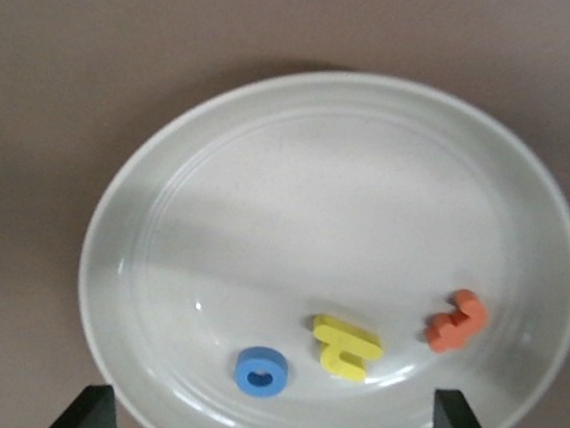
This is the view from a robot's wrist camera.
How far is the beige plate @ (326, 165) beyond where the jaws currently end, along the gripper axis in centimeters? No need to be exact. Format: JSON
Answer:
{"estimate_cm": 6}
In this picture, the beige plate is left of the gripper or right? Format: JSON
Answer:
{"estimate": "right"}
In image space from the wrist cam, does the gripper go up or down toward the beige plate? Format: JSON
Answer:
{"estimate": "up"}
